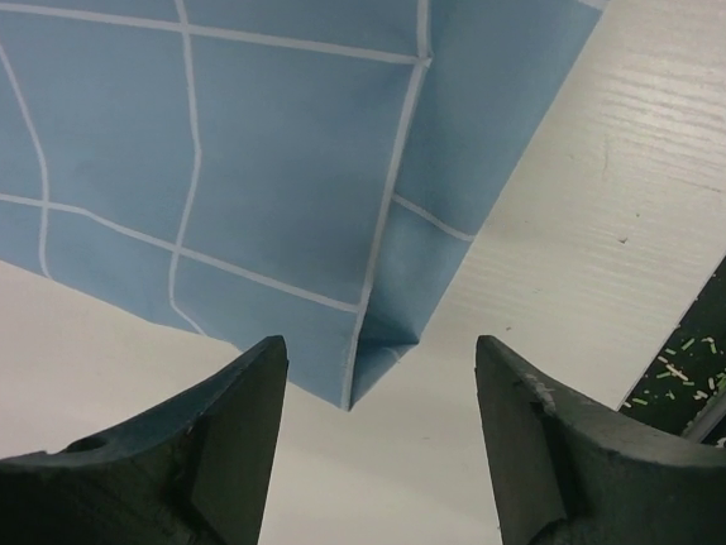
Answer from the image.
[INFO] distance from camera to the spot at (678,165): 0.148 metres.
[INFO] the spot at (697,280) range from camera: 0.167 metres.
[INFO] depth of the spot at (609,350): 0.196 metres.
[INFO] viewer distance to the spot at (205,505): 0.080 metres.
